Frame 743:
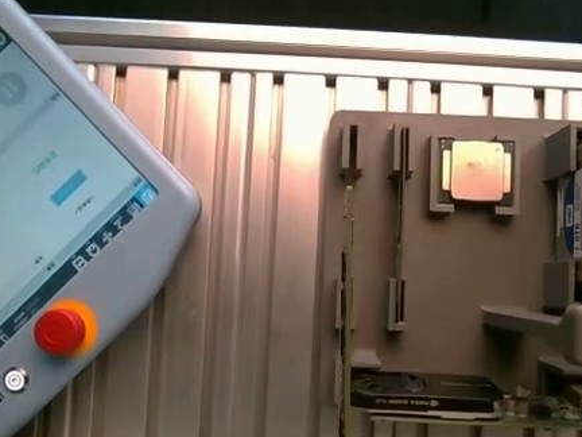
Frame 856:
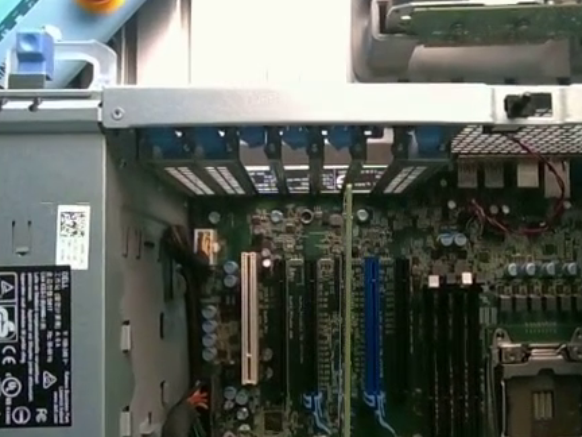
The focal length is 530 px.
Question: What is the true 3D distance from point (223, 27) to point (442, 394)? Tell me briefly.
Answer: 303 millimetres

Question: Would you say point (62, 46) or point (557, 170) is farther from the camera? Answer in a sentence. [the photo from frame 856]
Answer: I'd go with point (557, 170).

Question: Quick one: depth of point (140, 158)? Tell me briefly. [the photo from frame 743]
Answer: Around 366 millimetres.

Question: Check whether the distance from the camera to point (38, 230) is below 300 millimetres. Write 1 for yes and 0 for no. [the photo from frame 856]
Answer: 1

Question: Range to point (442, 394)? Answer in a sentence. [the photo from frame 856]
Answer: Its depth is about 343 millimetres.

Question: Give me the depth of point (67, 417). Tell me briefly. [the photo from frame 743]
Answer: Somewhere near 387 millimetres.

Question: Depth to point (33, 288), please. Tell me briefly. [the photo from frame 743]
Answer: Approximately 367 millimetres.

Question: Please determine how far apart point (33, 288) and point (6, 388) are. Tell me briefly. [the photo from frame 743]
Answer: Roughly 68 millimetres in a straight line.

